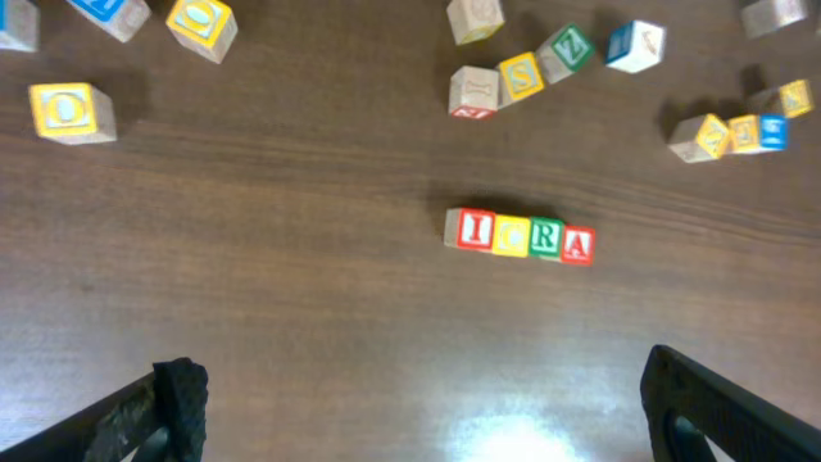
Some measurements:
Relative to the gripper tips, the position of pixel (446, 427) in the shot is lower.
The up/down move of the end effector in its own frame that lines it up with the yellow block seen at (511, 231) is 3 inches down.
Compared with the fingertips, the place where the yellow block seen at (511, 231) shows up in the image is higher.
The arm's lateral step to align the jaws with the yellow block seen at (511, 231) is 3 inches right.
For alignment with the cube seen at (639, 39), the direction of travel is right.
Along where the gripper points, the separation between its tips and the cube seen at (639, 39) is 13 inches.
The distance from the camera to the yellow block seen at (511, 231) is 13 inches.
